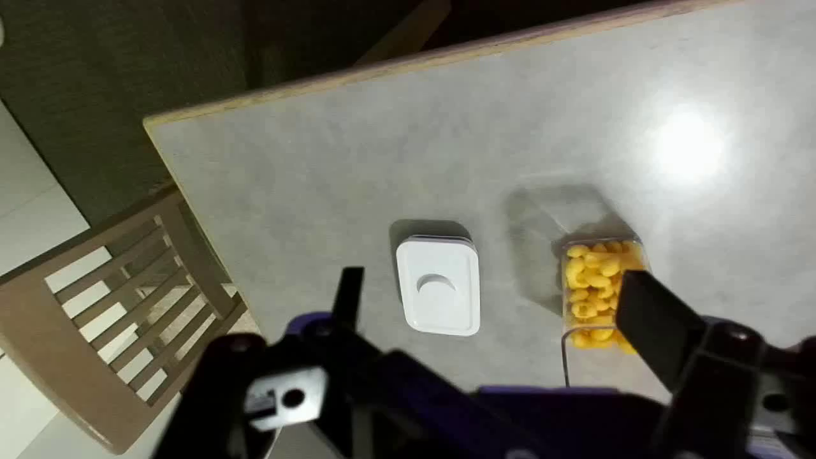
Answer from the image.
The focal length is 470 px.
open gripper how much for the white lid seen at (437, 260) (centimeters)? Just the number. 10.8
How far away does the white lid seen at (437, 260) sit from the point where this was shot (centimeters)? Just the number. 60.1
